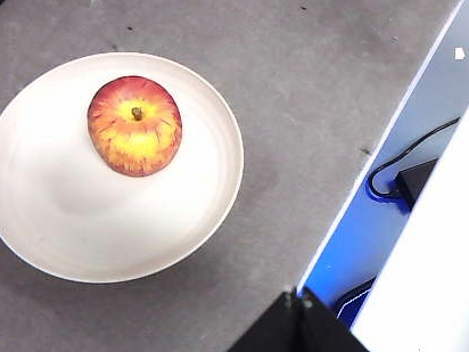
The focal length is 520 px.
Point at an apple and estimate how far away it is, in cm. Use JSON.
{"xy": [133, 116], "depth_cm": 41.0}
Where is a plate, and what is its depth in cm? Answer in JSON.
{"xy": [88, 222], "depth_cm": 41.7}
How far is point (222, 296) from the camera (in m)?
0.41
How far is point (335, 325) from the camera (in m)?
0.11
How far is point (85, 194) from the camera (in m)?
0.43
